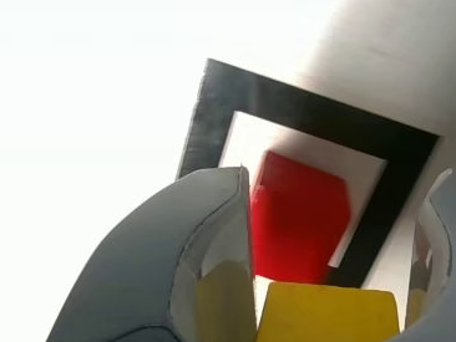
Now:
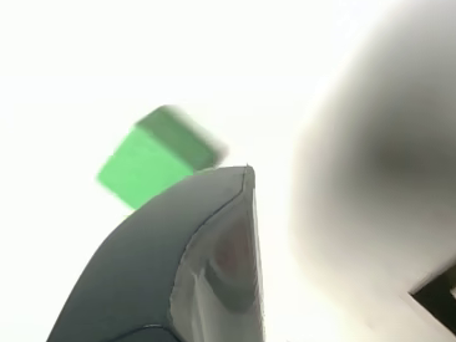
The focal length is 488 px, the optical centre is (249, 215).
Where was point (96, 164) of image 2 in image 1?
out of view
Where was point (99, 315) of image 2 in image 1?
on the gripper
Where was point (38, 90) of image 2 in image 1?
out of view
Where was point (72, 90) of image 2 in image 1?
out of view
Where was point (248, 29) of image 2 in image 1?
out of view
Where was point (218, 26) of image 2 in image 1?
out of view
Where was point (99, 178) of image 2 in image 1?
out of view
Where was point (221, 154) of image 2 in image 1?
out of view
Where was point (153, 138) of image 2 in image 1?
out of view
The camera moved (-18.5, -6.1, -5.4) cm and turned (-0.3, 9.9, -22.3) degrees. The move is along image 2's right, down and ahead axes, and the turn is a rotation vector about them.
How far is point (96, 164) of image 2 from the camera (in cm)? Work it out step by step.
Match in image 1: out of view, so can't triangulate
Depth: about 28.5 cm
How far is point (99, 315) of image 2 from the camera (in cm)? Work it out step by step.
Match in image 1: it moves with the camera, so can't triangulate
Depth: about 8.0 cm
